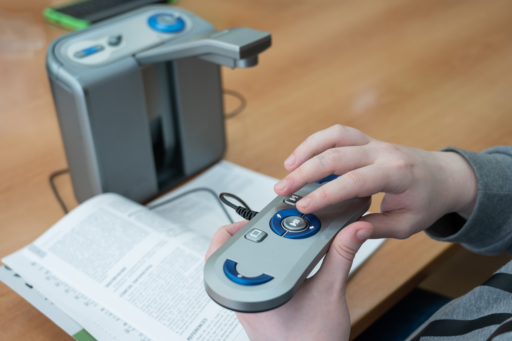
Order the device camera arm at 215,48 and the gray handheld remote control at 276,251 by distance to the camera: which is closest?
Going with the gray handheld remote control.

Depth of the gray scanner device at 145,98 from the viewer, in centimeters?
About 77.4 cm.

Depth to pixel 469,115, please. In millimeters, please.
Depth: 956 mm.

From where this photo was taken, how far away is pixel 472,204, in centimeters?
It's 68.3 cm away.

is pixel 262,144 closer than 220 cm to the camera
Yes.

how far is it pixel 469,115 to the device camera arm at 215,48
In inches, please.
It comes to 16.5 in.

